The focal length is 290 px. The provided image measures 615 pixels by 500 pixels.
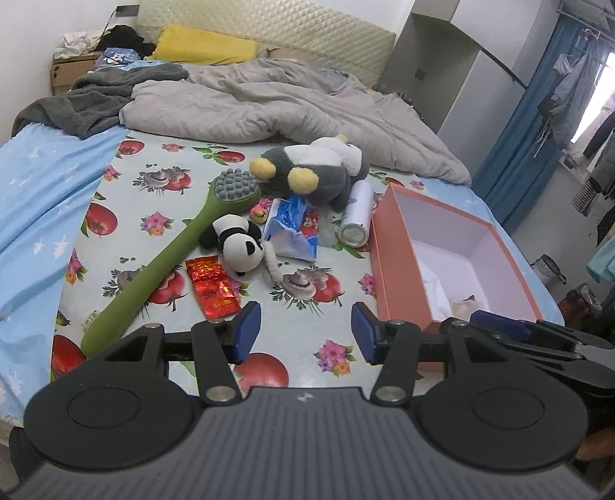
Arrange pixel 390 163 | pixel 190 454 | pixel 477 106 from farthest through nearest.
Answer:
pixel 477 106 → pixel 390 163 → pixel 190 454

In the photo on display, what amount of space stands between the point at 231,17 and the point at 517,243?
2871 mm

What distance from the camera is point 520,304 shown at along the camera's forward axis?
452 millimetres

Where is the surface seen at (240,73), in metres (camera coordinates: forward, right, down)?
(0.950, -0.254, -0.645)

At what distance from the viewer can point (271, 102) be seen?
0.756 metres

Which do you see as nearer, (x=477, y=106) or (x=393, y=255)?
(x=393, y=255)

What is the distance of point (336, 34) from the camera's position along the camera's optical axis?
1.599m

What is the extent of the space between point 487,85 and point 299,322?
225.3cm

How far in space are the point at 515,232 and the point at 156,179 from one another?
106.82 inches

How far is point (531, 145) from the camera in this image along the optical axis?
173.4 cm

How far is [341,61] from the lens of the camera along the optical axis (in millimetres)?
1741

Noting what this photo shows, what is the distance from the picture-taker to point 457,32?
1369 millimetres

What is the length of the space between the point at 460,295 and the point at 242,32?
188.7 cm

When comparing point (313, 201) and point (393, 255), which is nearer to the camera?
point (393, 255)

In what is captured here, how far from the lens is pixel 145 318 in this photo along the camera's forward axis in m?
0.320

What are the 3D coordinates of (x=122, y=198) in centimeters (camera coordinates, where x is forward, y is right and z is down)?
(44.7, -33.7, -7.9)

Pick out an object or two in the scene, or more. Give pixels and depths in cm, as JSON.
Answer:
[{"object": "bed", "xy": [162, 215], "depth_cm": 45.7}, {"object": "rumpled grey quilt", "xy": [269, 104], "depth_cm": 74.9}]

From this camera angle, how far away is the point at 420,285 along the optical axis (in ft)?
1.167
